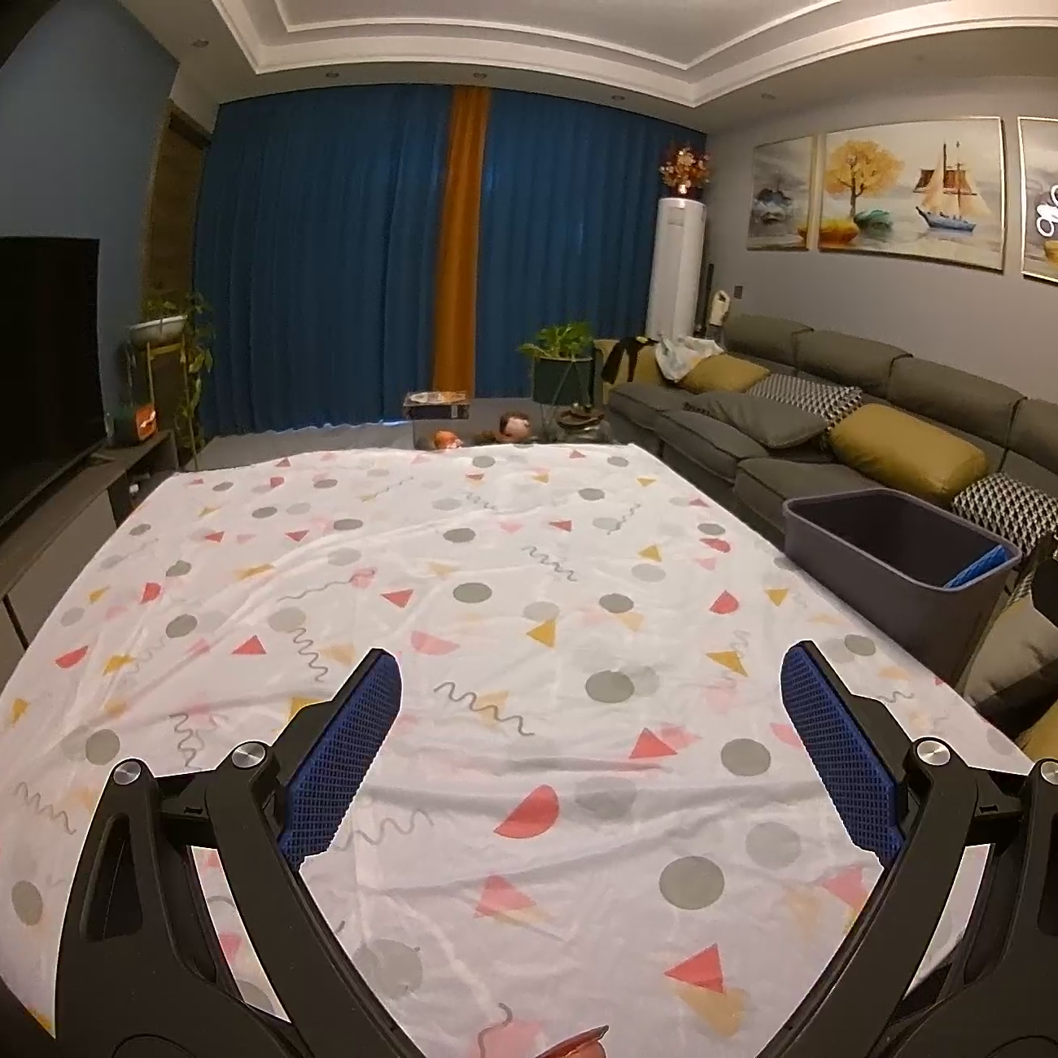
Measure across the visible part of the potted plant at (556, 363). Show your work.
Real size ≈ 18.7 cm
Edges: (532, 364), (592, 363)
Size in the image = √((592 - 532)² + (364 - 363)²) = 60 px
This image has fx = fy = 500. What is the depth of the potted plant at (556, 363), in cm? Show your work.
Distance from the camera = focal length · real size / size in the image = 500 · 18.7 / 60 = 155.8 cm
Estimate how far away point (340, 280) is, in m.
2.60
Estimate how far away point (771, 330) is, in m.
2.59
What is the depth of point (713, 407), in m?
2.17
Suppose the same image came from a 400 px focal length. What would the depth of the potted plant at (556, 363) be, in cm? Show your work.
Distance from the camera = focal length · real size / size in the image = 400 · 18.7 / 60 = 124.7 cm
